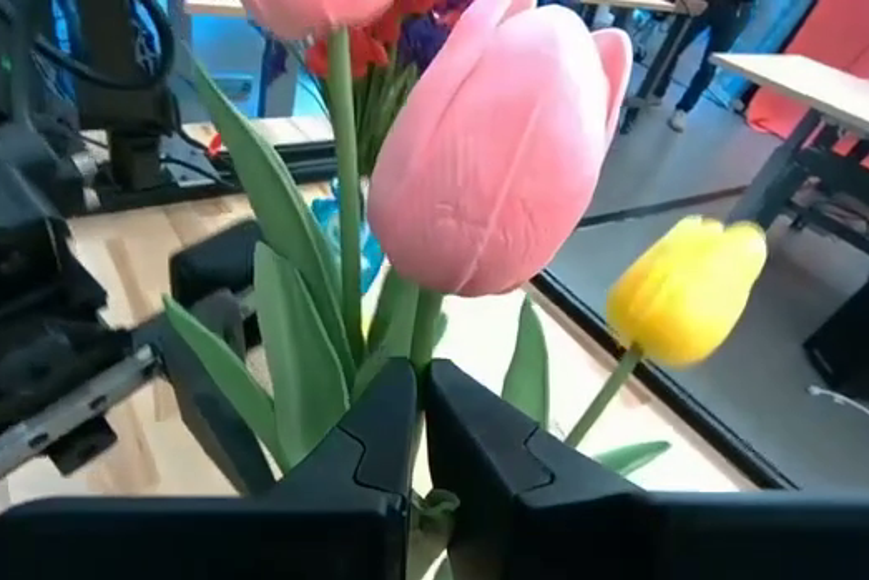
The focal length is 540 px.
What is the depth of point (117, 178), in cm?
58.9
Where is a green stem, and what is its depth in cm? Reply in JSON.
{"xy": [353, 318], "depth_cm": 12.5}
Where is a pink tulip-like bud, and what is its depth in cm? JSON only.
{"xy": [492, 152], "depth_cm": 9.1}
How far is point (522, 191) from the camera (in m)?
0.093
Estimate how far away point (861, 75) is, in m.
2.468
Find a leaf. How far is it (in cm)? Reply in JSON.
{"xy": [301, 356], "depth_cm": 12.5}
